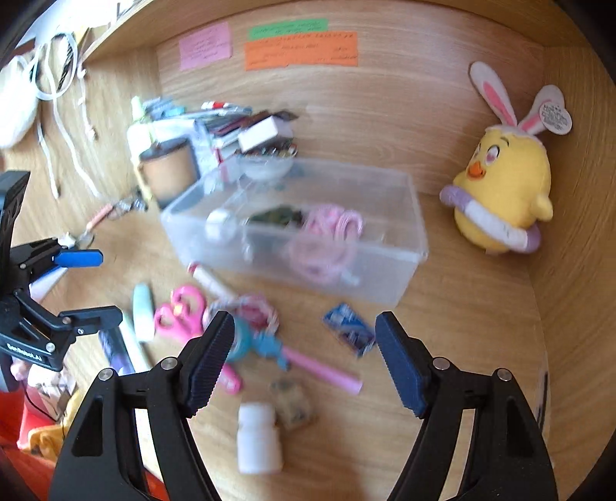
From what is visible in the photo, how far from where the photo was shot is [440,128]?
29.7cm

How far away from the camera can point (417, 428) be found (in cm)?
13.2

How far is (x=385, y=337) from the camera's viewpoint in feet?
0.314

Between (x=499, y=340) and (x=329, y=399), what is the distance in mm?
187

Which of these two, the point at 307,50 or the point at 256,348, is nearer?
the point at 256,348

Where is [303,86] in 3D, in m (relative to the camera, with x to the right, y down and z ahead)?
(0.001, -0.292, 0.335)

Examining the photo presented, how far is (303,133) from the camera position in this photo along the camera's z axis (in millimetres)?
395

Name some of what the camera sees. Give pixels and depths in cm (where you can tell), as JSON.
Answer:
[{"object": "pink pen", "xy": [323, 370], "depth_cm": 17.3}, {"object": "clear plastic bin", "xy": [408, 247]}, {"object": "blue packet", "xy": [348, 332], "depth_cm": 19.7}, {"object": "dark green bottle", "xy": [275, 216], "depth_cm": 24.6}, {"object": "white bottle", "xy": [257, 439], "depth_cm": 11.6}]

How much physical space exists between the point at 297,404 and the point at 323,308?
0.319 feet

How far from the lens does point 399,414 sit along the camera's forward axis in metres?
0.143

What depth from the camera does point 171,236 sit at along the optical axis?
0.237 meters

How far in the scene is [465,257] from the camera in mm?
263

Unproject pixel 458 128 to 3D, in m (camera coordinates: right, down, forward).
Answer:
(0.249, -0.204, 0.282)

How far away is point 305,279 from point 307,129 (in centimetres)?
29.8

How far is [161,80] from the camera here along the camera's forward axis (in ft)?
1.257

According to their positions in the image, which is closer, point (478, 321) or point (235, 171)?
point (478, 321)

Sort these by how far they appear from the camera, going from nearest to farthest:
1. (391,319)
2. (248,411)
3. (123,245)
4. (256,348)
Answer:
1. (391,319)
2. (248,411)
3. (256,348)
4. (123,245)

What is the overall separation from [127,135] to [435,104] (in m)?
0.615
